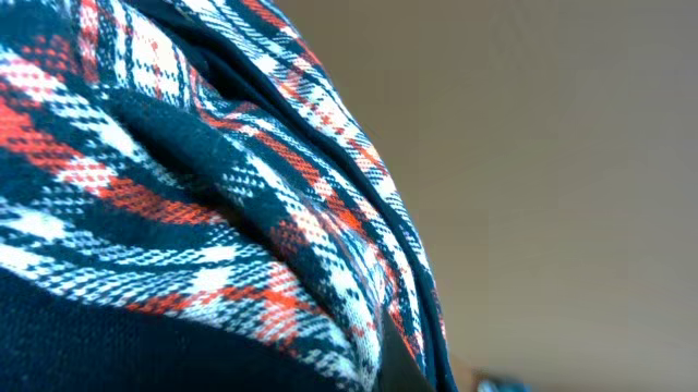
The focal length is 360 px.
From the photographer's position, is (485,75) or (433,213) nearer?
(485,75)

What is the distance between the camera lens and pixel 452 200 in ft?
1.073

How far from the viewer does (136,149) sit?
7.3 centimetres

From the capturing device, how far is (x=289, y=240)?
7.2 cm

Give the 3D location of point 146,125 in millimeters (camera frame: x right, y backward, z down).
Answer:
(-43, -75, -15)

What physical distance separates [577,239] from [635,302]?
14.9cm

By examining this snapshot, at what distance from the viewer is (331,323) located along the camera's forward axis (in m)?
0.073

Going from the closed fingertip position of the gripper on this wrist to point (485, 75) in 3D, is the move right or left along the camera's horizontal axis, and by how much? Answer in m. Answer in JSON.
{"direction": "right", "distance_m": 0.090}

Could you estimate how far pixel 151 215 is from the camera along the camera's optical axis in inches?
2.80

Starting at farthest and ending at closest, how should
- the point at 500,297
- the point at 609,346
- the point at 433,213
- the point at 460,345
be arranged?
the point at 460,345 > the point at 609,346 > the point at 500,297 > the point at 433,213

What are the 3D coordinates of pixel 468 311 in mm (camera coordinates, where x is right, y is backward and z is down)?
(166, -492, 161)

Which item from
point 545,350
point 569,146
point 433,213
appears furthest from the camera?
point 545,350

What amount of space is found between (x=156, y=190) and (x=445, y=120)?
0.227 metres

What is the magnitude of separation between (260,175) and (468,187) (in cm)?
26.5

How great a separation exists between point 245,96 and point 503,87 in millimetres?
190

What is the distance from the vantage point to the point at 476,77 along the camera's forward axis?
0.234m

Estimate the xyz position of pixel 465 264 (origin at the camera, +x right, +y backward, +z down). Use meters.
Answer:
(0.132, -0.403, 0.077)

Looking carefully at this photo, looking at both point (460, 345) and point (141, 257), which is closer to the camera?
point (141, 257)

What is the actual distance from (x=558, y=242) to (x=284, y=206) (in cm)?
35.0

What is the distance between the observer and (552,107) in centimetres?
23.9

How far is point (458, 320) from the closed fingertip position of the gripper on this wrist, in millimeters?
478

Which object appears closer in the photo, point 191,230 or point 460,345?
point 191,230

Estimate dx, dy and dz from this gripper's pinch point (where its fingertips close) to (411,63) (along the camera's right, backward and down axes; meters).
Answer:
(0.042, -0.139, -0.122)

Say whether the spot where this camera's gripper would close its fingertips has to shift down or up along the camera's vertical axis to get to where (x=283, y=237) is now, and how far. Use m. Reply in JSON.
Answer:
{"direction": "up", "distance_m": 0.025}

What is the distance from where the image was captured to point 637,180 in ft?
0.887

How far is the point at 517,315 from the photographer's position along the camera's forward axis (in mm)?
474

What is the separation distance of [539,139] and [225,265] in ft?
0.845
